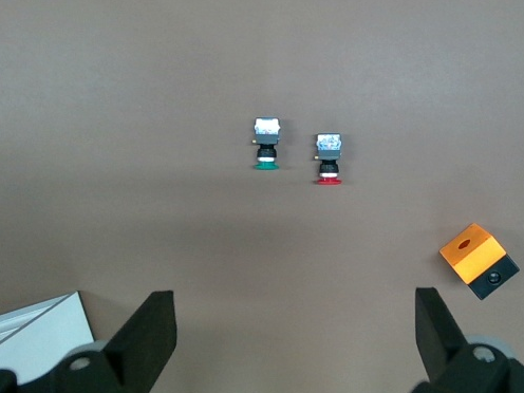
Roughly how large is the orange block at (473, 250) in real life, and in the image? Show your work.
Actual size ≈ 7.1 cm
Endpoints: (453, 267), (492, 236)
Apparent size = √((492 − 453)² + (267 − 236)²) = 50 px
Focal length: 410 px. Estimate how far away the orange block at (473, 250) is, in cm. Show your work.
Distance from the camera = focal length × actual size / apparent size = 410 × 7.1 / 50 = 58.2 cm
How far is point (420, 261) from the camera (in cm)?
65.1
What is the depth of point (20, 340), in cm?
53.1
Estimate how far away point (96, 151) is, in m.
0.646
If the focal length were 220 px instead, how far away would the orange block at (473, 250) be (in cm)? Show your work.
Distance from the camera = focal length × actual size / apparent size = 220 × 7.1 / 50 = 31.2 cm
